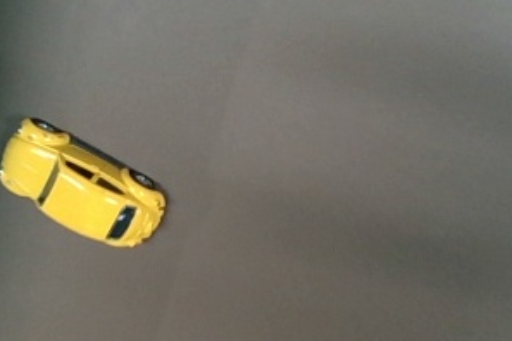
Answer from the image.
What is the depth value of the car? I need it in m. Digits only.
0.396
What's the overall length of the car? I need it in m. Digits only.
0.106
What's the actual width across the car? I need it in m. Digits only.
0.051
